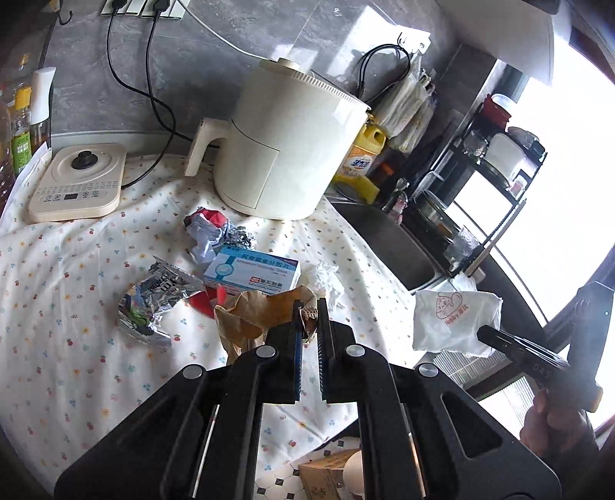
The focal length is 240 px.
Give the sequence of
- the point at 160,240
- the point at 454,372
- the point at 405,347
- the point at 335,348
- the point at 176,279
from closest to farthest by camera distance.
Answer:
the point at 335,348
the point at 176,279
the point at 160,240
the point at 405,347
the point at 454,372

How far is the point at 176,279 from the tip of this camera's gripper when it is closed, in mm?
159

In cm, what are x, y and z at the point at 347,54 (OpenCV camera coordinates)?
(10.4, -49.5, 45.5)

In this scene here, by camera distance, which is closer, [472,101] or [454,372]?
[472,101]

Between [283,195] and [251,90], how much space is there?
0.600 ft

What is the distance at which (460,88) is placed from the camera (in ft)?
1.920

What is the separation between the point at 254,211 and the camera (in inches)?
15.26

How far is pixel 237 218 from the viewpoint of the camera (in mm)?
382

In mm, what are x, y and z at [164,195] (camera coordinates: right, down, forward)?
(-235, -84, 333)

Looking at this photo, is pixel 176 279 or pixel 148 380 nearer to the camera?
pixel 148 380

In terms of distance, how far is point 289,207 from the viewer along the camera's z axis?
41.3 centimetres

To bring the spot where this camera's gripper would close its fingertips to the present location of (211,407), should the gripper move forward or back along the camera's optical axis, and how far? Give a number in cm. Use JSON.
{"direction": "back", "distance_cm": 7.3}

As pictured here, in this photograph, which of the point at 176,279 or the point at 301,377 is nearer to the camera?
the point at 176,279

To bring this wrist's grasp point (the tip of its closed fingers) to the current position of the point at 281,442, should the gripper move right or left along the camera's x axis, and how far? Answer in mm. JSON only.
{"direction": "left", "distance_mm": 24}

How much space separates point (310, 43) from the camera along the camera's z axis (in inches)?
15.68

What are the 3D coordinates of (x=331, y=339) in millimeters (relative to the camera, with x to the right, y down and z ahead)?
(9, 36, 86)

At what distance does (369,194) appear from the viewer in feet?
2.353

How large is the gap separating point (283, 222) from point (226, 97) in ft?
1.028

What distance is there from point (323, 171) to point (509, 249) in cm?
81.7

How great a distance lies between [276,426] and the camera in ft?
0.591

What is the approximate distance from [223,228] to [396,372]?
0.269m

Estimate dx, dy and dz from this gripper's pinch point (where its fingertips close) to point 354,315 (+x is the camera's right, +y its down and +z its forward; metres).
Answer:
(0.072, 0.070, 0.212)

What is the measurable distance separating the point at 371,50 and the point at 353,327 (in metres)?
0.680

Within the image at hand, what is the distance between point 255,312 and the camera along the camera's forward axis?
0.134 m

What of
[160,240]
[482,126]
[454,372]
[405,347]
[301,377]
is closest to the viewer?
[301,377]

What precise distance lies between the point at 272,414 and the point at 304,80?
0.394 meters

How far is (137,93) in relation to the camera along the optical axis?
0.975 ft
